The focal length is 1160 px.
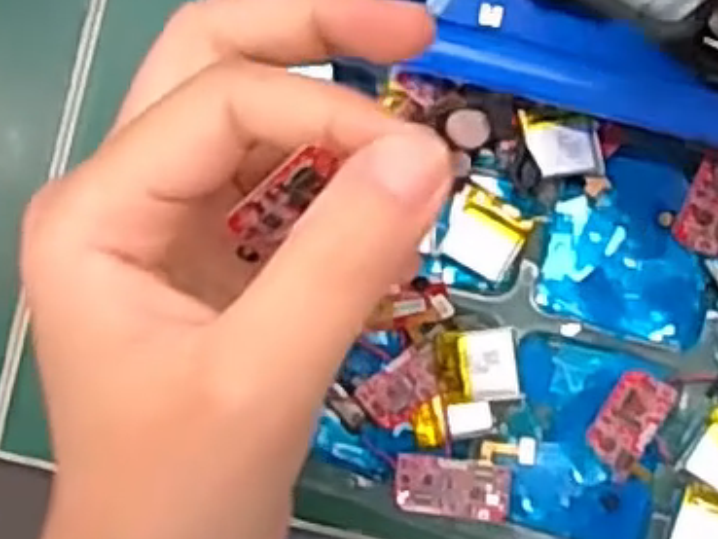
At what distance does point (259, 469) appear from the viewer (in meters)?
0.194

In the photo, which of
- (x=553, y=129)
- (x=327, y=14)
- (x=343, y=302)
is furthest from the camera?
(x=553, y=129)

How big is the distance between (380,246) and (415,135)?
0.80 inches

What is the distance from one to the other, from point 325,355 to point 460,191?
13.1 centimetres

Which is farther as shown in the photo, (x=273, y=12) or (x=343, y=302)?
(x=273, y=12)

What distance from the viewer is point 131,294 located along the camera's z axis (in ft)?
0.667

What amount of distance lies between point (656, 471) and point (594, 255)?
5.9 centimetres

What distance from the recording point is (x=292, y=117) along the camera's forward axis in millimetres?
199

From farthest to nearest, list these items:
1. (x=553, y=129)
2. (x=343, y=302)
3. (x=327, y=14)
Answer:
(x=553, y=129) > (x=327, y=14) > (x=343, y=302)

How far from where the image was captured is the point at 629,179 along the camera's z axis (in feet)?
1.034

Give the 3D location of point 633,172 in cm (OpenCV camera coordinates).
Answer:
(7.4, -2.6, 31.5)

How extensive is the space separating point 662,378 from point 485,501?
57 mm

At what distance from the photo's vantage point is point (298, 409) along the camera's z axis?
0.191 meters

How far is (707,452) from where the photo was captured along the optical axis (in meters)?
0.308

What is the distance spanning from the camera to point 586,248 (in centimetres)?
31.2

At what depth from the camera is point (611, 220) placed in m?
0.314

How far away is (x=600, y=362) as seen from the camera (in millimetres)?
310

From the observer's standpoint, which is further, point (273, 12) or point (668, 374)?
point (668, 374)

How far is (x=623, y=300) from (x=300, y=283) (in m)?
0.146

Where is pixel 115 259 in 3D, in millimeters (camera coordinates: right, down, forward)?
(-43, -2, 204)

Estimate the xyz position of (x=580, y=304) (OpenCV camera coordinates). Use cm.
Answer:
(5.9, 0.9, 30.9)

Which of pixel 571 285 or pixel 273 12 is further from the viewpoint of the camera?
pixel 571 285

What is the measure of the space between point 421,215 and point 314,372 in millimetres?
32
